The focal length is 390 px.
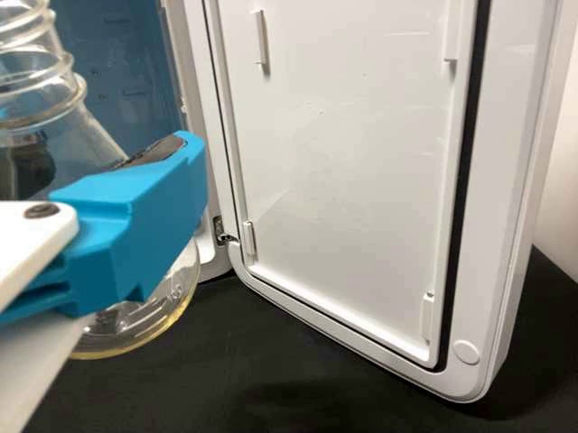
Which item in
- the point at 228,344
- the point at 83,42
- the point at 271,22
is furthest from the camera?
the point at 83,42

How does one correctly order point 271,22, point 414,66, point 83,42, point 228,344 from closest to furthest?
1. point 414,66
2. point 271,22
3. point 228,344
4. point 83,42

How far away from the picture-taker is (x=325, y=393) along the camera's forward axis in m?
0.301

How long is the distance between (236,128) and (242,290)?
6.99 inches

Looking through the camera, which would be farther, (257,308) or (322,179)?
(257,308)

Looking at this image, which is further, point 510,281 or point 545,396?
point 545,396

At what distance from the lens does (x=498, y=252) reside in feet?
0.684

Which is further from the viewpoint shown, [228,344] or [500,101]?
[228,344]

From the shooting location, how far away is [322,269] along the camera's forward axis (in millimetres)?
323

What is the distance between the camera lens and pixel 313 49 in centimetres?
25.1

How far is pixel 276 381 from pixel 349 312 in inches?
3.13

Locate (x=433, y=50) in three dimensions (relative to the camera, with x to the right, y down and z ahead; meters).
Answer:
(0.074, -0.084, 0.198)

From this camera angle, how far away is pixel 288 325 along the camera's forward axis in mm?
370

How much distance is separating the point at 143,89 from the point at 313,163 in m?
0.349

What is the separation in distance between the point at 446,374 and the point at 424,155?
14.8 centimetres

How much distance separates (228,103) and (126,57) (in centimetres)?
26.5

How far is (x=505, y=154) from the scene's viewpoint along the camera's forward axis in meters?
0.190

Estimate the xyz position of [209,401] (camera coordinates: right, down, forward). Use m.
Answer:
(-0.059, 0.143, 0.306)

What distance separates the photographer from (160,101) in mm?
543

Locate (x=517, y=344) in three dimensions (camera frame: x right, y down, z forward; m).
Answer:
(0.189, 0.104, 0.325)

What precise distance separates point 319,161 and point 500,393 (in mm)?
212

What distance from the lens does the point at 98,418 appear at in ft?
0.997

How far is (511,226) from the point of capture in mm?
200
